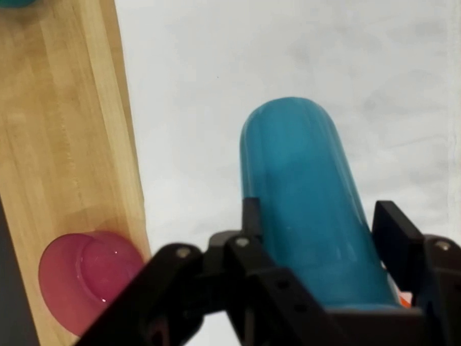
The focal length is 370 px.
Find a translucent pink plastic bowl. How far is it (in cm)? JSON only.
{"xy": [91, 263], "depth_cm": 45.1}
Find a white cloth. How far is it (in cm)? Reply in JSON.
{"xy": [362, 55], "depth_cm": 31.8}
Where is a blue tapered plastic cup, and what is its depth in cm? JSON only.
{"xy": [317, 239], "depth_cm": 14.5}
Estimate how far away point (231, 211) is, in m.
0.38
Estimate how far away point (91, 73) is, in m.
0.40
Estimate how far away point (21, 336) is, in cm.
201.6
